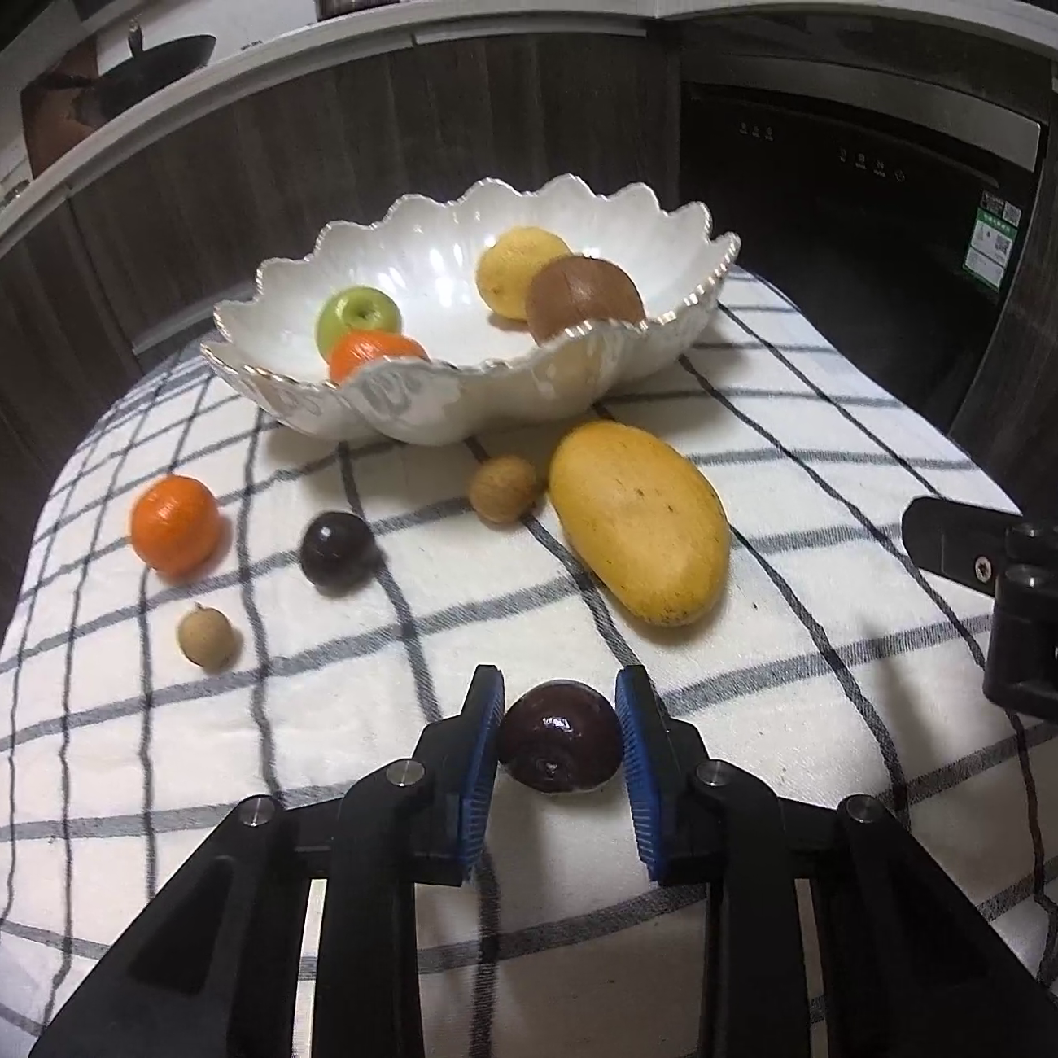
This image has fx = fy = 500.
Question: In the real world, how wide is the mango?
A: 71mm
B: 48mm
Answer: B: 48mm

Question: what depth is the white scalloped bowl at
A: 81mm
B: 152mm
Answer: B: 152mm

